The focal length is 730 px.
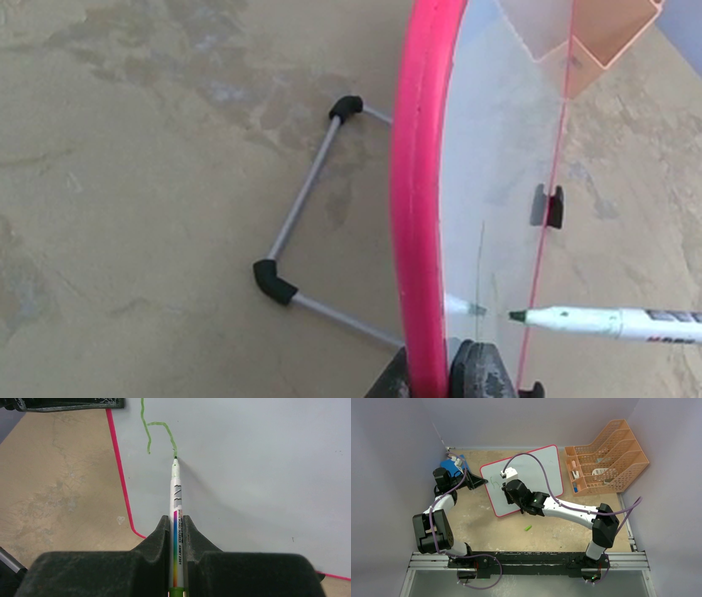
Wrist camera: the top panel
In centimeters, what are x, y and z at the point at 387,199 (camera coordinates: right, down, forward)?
(2.3, 0.1, 44.1)

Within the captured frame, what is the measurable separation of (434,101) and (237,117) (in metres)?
0.327

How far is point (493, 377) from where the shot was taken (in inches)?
4.77

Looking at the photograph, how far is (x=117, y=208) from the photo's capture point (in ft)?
1.166

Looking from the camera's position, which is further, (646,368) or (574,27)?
(574,27)

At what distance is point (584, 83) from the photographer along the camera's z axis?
24.03 inches

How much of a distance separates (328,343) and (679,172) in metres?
0.440

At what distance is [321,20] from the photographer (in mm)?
499

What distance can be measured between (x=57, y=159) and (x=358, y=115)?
17.9 cm

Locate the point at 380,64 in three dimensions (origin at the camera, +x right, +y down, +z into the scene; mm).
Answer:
(22, -91, 507)

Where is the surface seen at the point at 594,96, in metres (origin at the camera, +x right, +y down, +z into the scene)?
(0.222, -0.094, 0.639)

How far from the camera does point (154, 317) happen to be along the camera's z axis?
13.19 inches

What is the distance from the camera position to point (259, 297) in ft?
1.195

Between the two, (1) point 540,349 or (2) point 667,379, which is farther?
(2) point 667,379

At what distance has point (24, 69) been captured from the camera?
0.372 meters

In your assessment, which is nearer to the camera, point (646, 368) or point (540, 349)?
point (540, 349)

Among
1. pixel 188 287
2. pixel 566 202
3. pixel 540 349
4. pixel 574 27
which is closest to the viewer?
pixel 188 287

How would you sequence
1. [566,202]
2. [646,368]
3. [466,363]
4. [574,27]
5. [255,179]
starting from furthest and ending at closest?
[574,27], [566,202], [646,368], [255,179], [466,363]

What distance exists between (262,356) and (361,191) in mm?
126

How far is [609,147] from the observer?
23.94 inches

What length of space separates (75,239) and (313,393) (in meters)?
0.124

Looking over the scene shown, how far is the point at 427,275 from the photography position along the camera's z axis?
0.347 ft

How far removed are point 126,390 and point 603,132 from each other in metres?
0.458
